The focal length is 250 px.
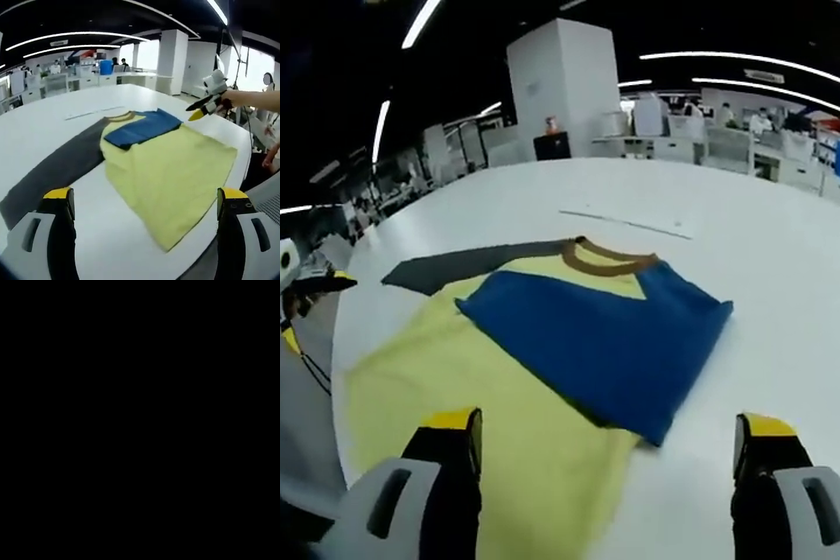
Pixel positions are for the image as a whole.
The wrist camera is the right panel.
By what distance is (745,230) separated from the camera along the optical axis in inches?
12.82

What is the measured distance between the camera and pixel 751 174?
1440mm

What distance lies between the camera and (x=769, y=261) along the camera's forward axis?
250mm

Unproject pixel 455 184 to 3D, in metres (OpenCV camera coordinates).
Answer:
(-0.781, -0.701, 1.600)

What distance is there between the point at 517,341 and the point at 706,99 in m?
6.985

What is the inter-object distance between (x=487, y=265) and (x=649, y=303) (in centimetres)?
26.1

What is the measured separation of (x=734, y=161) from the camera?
4.931ft

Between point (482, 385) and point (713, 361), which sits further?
point (482, 385)

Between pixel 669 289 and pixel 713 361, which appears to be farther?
pixel 669 289

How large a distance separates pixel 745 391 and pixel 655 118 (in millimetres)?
2525

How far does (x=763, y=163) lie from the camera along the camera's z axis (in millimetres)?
1394

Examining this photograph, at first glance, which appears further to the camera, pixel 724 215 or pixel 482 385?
pixel 724 215

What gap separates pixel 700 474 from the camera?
102mm

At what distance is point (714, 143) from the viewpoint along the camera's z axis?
1.558 metres

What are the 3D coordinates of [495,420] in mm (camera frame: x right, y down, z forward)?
(-57, 111, 174)

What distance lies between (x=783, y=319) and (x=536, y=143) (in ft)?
9.682

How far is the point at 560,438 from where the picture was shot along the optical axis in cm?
15.2
